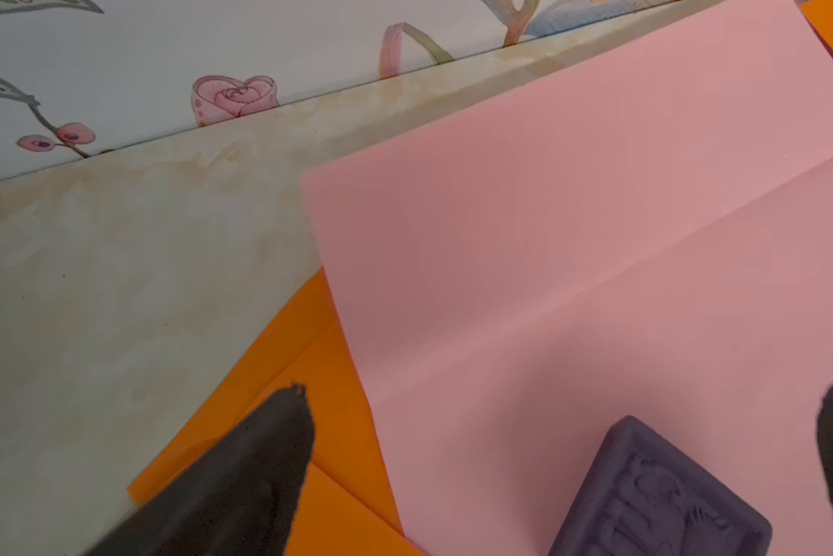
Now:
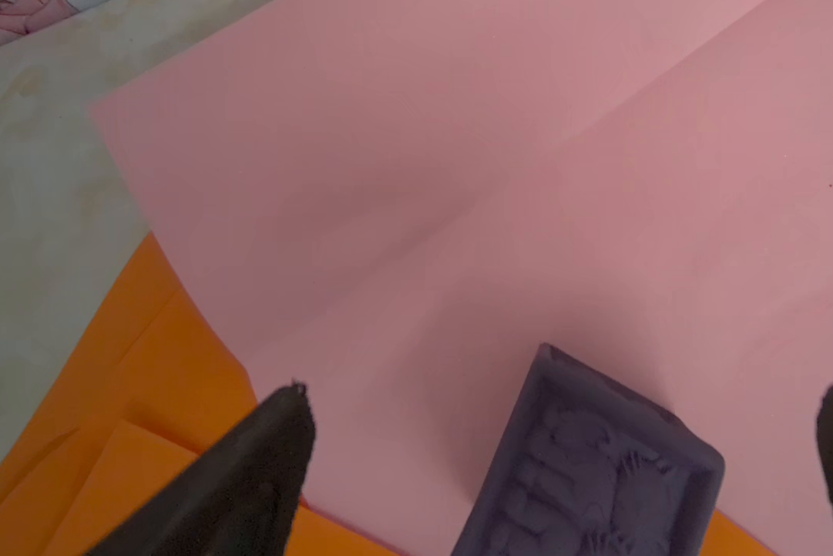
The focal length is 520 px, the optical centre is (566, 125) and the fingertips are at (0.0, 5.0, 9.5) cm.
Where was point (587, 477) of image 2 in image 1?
[662, 520]
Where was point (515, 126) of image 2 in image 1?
[605, 240]
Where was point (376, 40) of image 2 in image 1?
[506, 159]
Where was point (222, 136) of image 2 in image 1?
[387, 212]
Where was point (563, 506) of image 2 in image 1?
[642, 541]
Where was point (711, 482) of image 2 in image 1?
[761, 542]
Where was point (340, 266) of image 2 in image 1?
[454, 330]
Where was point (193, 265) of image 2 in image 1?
[350, 309]
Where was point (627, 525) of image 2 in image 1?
out of view
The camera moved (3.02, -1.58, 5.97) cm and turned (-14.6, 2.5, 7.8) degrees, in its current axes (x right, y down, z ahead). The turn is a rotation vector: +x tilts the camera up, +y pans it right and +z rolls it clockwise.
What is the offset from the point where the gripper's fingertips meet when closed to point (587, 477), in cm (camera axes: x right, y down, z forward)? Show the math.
Same point in image 1: (662, 520)
Lens distortion: small
Without the rotation = (662, 520) rotated by (14.6, -2.5, -7.8) degrees = (664, 328)
Parallax in y = 328 - 477 = -149 px
Pixels from centre = 328 - 125 = 203 px
Depth = (focal length * move down - pixels from centre * move ahead) / parallax = (520 * (-1.58) - 203 * 5.97) / (-149) = (-821.6 - 1211.91) / (-149) = -2033.51 / (-149) = 13.6 cm
Right of the camera: about 0.6 cm
Down from the camera: about 8.7 cm
From the fingertips = (right, down, depth) - fingertips = (0.6, 8.7, 13.6) - (0.0, 5.0, 9.5) = (0.6, 3.7, 4.1) cm
Is that point where the fingertips would close? no
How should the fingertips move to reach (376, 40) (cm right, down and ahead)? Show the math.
Same point in image 1: (506, 159)
Lens distortion: small
Without the rotation = (506, 159) rotated by (14.6, -2.5, -7.8) degrees = (478, 35)
Parallax in x = 478 - 376 = 102 px
Pixels from centre = 478 - 566 = -88 px
Depth = (focal length * move right - pixels from centre * move ahead) / parallax = (520 * 3.02 - (-88) * 5.97) / 102 = (1570.4 - (-525.36)) / 102 = 2095.76 / 102 = 20.5 cm
Right of the camera: about -7.5 cm
Down from the camera: about -3.2 cm
From the fingertips = (right, down, depth) - fingertips = (-7.5, -3.2, 20.5) - (0.0, 5.0, 9.5) = (-7.5, -8.2, 11.0) cm
Is that point where the fingertips would close? no
